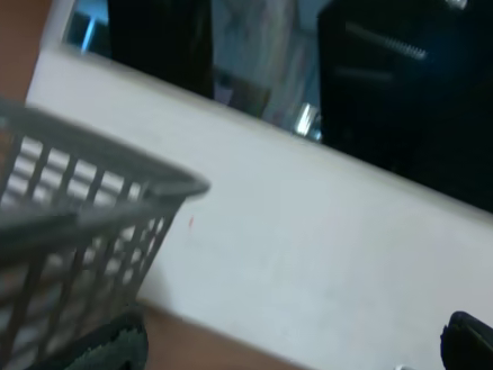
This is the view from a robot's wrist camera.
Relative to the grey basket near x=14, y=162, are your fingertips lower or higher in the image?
Lower.
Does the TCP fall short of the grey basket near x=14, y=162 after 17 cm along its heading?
Yes.
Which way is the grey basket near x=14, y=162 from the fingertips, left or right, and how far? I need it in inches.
12 in to the left.
